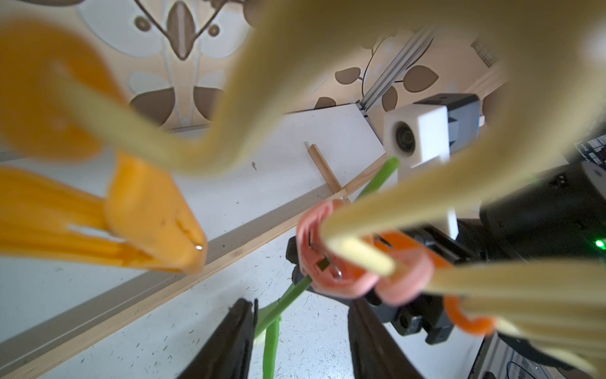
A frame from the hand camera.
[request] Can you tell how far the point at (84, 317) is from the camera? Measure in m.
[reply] 0.262
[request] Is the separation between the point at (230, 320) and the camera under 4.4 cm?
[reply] nope
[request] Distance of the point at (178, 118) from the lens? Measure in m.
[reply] 0.413
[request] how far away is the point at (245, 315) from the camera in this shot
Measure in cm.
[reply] 8.3
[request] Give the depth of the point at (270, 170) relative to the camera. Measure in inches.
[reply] 18.4
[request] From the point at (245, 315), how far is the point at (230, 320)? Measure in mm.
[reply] 7
